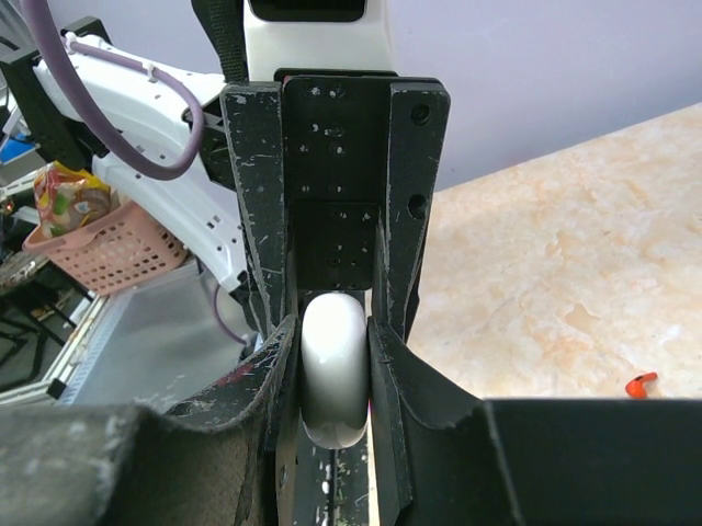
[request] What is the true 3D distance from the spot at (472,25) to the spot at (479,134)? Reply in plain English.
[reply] The actual distance between the spot at (472,25) and the spot at (479,134) is close to 16.7 cm.
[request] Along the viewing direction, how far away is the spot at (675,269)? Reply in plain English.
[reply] The z-distance from the camera to the spot at (675,269) is 44.6 cm.
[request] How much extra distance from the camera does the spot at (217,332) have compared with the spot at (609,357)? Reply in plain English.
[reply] Depth-wise, the spot at (217,332) exceeds the spot at (609,357) by 27.1 cm.
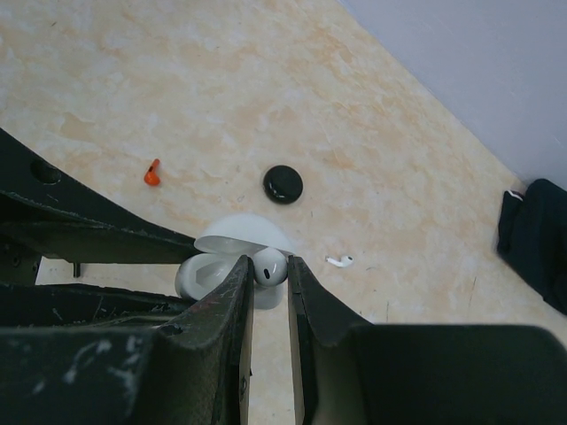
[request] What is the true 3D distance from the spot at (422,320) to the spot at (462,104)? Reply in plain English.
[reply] The actual distance between the spot at (422,320) and the spot at (462,104) is close to 36.9 cm.
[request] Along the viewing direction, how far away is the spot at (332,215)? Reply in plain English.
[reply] The z-distance from the camera to the spot at (332,215) is 44.3 cm.
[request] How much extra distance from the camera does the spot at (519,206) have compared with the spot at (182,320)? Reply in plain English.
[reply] Depth-wise, the spot at (519,206) exceeds the spot at (182,320) by 47.0 cm.
